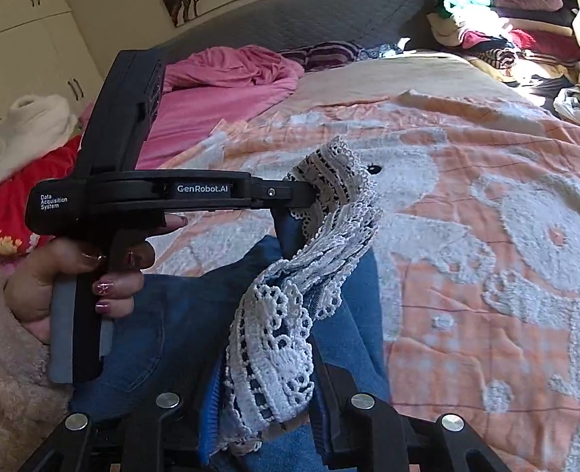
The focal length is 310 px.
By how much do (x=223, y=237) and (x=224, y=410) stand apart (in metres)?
0.31

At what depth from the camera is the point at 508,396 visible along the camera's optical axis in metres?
0.14

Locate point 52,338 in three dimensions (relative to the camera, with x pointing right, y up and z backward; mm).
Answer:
(-147, -60, -138)

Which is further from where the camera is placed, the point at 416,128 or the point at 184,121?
the point at 184,121

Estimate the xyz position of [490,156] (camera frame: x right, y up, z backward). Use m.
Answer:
(0.286, 0.120, -0.356)

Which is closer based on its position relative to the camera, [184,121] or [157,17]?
[184,121]

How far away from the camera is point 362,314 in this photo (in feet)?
0.69

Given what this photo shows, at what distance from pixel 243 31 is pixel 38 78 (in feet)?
5.90

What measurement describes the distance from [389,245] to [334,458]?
246 millimetres

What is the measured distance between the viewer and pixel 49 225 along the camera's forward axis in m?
0.12

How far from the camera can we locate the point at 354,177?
0.20 metres

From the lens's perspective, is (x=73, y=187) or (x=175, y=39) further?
(x=175, y=39)

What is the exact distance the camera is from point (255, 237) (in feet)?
1.19

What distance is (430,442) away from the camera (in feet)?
0.20

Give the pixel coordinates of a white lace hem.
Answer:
(282,337)

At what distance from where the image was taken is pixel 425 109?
23.27 inches

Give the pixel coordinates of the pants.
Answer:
[168,332]

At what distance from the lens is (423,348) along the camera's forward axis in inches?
7.55

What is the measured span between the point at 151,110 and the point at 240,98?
0.85m
